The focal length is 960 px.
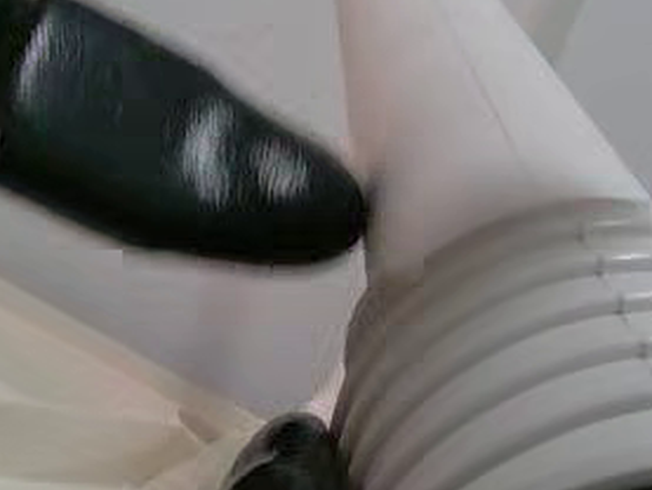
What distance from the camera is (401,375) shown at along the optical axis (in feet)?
0.253

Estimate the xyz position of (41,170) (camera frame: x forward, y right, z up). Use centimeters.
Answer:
(10.3, -3.1, 0.8)

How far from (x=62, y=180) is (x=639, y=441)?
68 mm

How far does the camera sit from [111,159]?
0.103 m

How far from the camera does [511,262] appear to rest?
0.076 meters

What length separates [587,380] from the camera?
6.3cm

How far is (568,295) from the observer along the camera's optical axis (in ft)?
0.229

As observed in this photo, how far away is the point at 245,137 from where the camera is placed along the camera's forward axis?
0.107 meters

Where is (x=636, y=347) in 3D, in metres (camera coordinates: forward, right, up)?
(0.064, 0.020, -0.007)

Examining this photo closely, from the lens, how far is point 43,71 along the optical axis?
0.103 metres

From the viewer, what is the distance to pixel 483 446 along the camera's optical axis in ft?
0.204

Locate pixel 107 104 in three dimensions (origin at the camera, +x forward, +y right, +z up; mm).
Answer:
(104, -24, 15)

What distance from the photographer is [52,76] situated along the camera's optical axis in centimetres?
10.3
